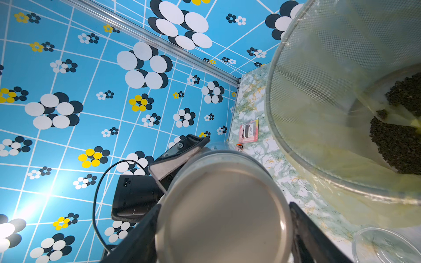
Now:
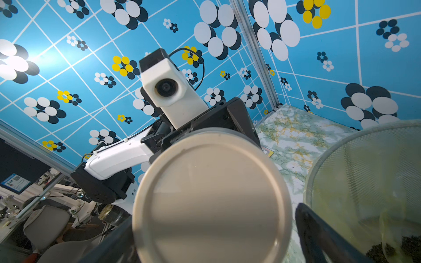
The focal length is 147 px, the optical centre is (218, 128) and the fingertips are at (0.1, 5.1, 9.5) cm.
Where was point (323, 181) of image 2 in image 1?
[284, 108]
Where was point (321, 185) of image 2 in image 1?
[282, 112]
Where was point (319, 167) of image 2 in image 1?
[269, 100]
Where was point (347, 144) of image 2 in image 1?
[277, 65]
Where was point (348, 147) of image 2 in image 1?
[279, 66]
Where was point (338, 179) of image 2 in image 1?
[296, 96]
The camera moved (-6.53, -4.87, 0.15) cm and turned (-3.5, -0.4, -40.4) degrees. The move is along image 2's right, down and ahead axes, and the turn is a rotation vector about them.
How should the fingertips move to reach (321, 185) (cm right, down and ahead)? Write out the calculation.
Same point in image 1: (282, 112)
Lens distortion: small
With the camera's turn undone = (282, 112) rotated by (3.5, 0.4, 40.4) degrees = (281, 149)
Parallax in x = 281 − 321 = -40 px
Pixels from centre = 281 − 218 = 63 px
Depth = (focal length × move right − pixels from centre × move ahead) / parallax = (147 × (-6.53) − 63 × 0.15) / (-40) = (-959.91 − 9.45) / (-40) = -969.36 / (-40) = 24.2 cm
Right of the camera ≈ 16.9 cm
Down from the camera ≈ 8.7 cm
From the fingertips = (right, down, depth) − fingertips = (16.9, 8.7, 24.2) − (0.1, 5.1, 9.5) = (16.8, 3.6, 14.7) cm
Would the fingertips close on that exact spot? no
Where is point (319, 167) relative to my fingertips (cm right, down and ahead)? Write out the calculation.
Same point in image 1: (269, 100)
Lens distortion: small
With the camera's turn undone = (269, 100) rotated by (3.5, 0.4, 40.4) degrees = (279, 132)
Parallax in x = 279 − 319 = -40 px
Pixels from centre = 279 − 218 = 61 px
Depth = (focal length × move right − pixels from centre × move ahead) / parallax = (147 × (-6.53) − 61 × 0.15) / (-40) = (-959.91 − 9.15) / (-40) = -969.06 / (-40) = 24.2 cm
Right of the camera ≈ 16.6 cm
Down from the camera ≈ 6.0 cm
From the fingertips = (right, down, depth) − fingertips = (16.6, 6.0, 24.2) − (0.1, 5.1, 9.5) = (16.5, 0.9, 14.7) cm
Would the fingertips close on that exact spot? no
